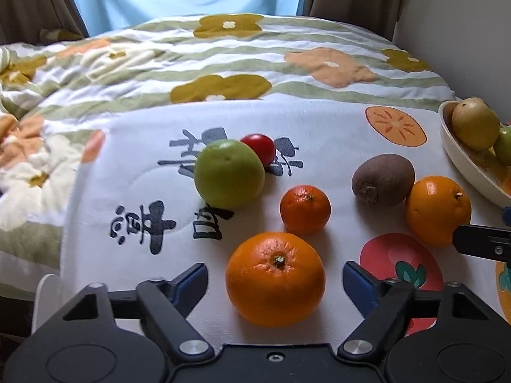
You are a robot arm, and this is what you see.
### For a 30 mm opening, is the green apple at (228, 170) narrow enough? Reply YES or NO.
NO

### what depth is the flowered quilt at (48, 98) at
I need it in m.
0.598 m

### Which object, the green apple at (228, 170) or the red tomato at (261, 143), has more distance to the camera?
the red tomato

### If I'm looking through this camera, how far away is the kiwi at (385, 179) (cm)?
20.8 cm

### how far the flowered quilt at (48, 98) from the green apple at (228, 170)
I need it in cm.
85.4 cm

